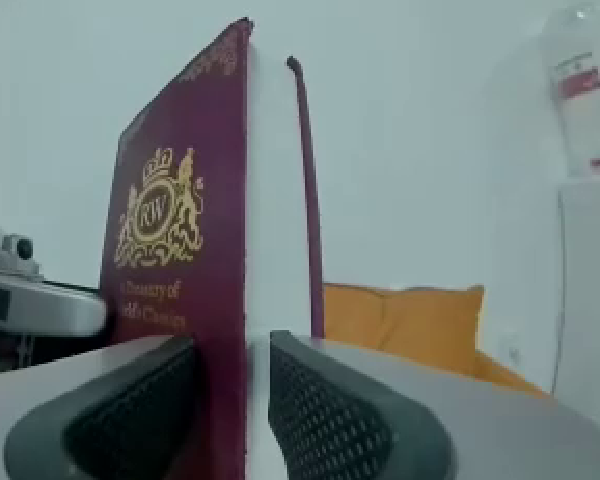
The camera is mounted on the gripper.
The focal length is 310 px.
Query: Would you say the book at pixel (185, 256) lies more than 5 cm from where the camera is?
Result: yes
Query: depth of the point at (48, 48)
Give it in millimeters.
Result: 603 mm
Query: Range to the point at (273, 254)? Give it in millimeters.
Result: 115 mm
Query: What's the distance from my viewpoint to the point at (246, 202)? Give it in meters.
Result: 0.110 m
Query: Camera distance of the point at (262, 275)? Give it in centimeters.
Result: 11.2 cm
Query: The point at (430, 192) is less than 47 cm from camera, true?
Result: no
